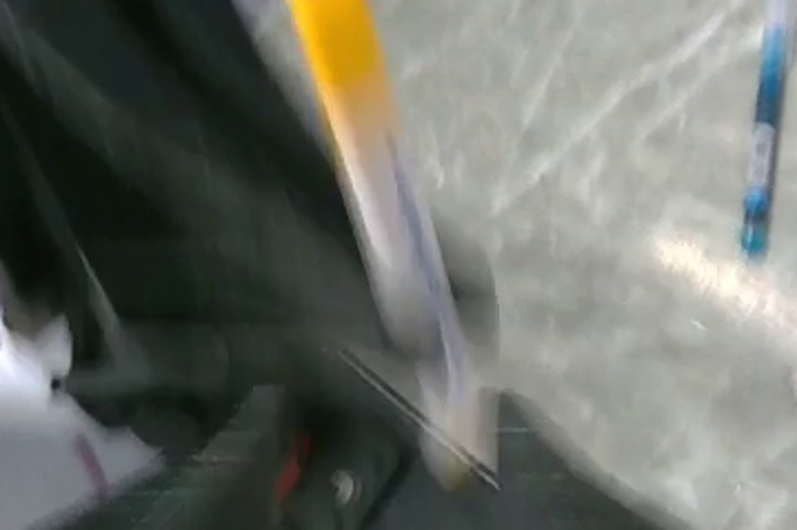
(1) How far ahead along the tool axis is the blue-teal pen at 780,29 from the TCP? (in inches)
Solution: The blue-teal pen at 780,29: 11.7 inches.
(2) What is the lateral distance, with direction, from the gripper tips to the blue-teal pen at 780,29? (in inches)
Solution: Looks like 7.2 inches right.
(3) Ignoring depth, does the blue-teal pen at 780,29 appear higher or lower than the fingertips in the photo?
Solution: The blue-teal pen at 780,29 is higher in the photo.
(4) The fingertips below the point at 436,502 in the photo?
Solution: No.
